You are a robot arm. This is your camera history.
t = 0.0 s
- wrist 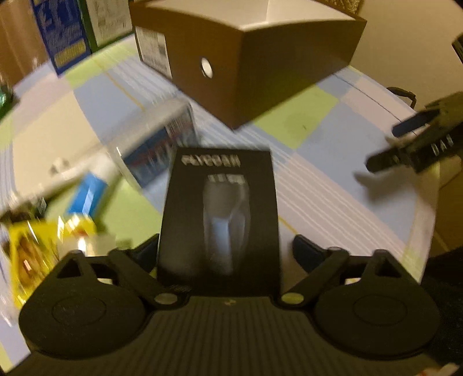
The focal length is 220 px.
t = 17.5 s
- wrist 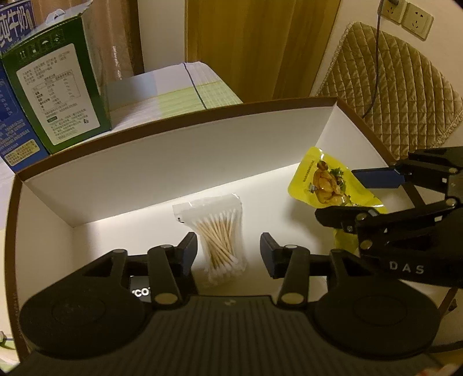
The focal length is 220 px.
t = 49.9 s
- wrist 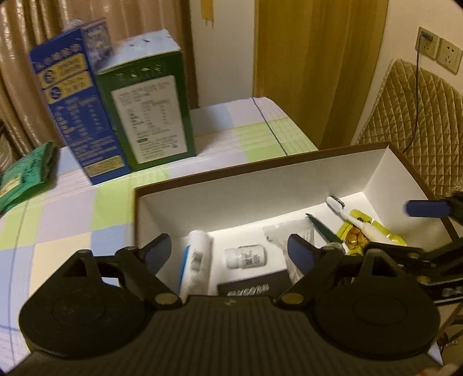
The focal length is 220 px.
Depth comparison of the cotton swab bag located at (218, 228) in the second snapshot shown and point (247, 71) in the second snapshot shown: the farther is point (247, 71) in the second snapshot shown.
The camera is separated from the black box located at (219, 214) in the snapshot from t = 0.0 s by 13.4 cm.
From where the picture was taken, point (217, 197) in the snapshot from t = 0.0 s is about 14.0 cm away.
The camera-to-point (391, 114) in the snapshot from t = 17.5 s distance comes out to 44.0 cm.
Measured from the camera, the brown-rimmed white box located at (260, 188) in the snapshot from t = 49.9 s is 24.6 cm away.
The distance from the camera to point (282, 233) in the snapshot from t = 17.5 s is 23.9 cm.
